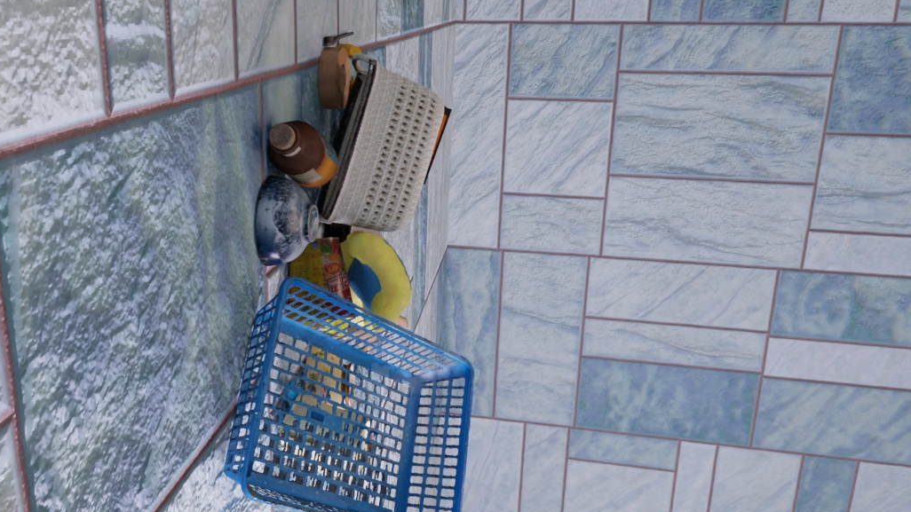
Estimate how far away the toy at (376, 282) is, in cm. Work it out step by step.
Opposite edges: (367, 231), (388, 320)
Physical size ~ 13.3 cm
Size in the image = sqrt((388 - 367)**2 + (320 - 231)**2) = 91 px
Focal length ~ 810 px
Depth = focal length * physical size / size in the image = 810 * 13.3 / 91 = 118.4 cm
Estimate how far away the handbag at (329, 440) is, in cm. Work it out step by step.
Opposite edges: (323, 396), (323, 487)
Physical size ~ 12.9 cm
Size in the image = 487 - 396 = 91 px
Depth = focal length * physical size / size in the image = 810 * 12.9 / 91 = 114.8 cm
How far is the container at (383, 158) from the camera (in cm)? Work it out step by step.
Opposite edges: (407, 77), (362, 227)
Physical size ~ 22.7 cm
Size in the image = sqrt((407 - 362)**2 + (227 - 77)**2) = 157 px
Depth = focal length * physical size / size in the image = 810 * 22.7 / 157 = 117.1 cm
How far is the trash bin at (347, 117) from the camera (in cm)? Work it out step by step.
Opposite edges: (343, 112), (439, 146)
Physical size ~ 17.1 cm
Size in the image = sqrt((439 - 343)**2 + (146 - 112)**2) = 102 px
Depth = focal length * physical size / size in the image = 810 * 17.1 / 102 = 135.8 cm
